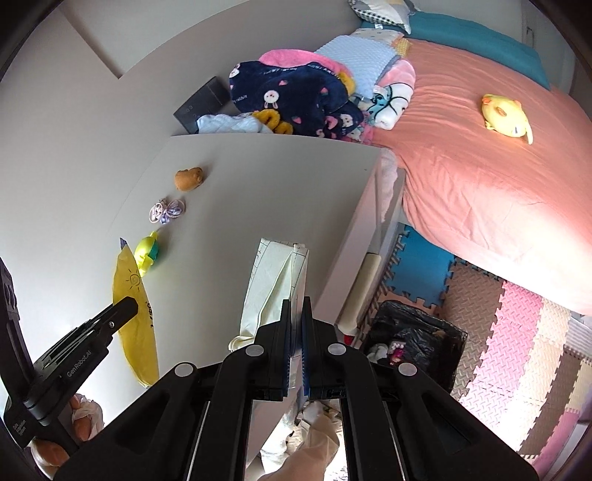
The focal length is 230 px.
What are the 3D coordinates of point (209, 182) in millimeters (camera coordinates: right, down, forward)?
(-126, -97, 307)

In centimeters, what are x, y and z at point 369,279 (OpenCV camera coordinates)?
(16.8, 7.0, 49.6)

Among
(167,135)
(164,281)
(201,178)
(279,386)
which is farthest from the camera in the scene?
(167,135)

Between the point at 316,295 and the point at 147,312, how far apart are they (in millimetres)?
155

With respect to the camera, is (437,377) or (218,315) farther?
(437,377)

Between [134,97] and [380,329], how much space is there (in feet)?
3.144

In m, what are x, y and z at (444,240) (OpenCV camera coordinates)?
(0.551, -0.030, 0.714)

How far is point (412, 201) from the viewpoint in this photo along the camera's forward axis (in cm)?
65.3

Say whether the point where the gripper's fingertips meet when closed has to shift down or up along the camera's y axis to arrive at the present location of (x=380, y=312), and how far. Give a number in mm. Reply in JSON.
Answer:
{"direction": "down", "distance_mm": 159}

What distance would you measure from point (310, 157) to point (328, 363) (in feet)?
0.794

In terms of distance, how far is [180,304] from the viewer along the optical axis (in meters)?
0.240

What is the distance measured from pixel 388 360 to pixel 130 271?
840 millimetres

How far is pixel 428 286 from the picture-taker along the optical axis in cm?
81.6

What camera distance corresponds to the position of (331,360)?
73mm

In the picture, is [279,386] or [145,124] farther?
[145,124]

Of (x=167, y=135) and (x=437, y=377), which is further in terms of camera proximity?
(x=437, y=377)

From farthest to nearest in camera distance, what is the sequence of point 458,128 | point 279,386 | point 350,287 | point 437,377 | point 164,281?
point 437,377, point 458,128, point 350,287, point 164,281, point 279,386

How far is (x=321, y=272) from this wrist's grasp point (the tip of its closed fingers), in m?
0.079

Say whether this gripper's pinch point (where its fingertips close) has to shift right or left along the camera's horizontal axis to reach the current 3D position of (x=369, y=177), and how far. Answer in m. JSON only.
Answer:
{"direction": "right", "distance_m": 0.079}

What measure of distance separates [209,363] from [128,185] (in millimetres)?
451

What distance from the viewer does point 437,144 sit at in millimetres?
518

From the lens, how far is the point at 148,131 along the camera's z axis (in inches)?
15.72

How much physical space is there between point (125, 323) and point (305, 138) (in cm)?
29.3

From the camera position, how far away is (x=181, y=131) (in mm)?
470

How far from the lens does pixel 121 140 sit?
0.352m

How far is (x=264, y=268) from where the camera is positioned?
0.425 feet

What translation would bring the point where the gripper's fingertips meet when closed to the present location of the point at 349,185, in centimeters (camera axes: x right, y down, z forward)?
(5.5, -10.4, 10.1)
